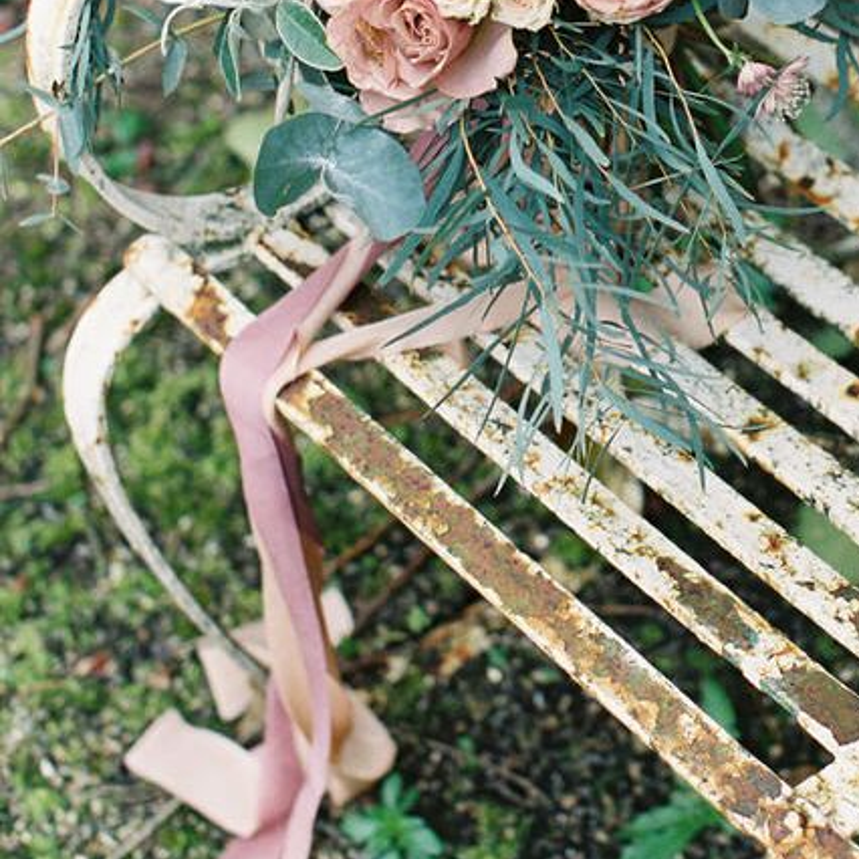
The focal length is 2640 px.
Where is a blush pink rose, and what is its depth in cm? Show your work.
Pixel: (414, 45)
Endpoints: (329, 21), (509, 71)
Span in the image = sqrt((509 - 329)^2 + (71 - 21)^2) = 187 px
Real span: about 7.3 cm
Depth = focal length * real span / span in the image = 2640 * 7.3 / 187 = 103.1 cm
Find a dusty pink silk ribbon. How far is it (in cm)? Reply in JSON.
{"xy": [295, 601], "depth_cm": 120.6}
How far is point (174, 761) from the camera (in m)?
1.336
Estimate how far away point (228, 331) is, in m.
1.179
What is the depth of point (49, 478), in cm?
148.7
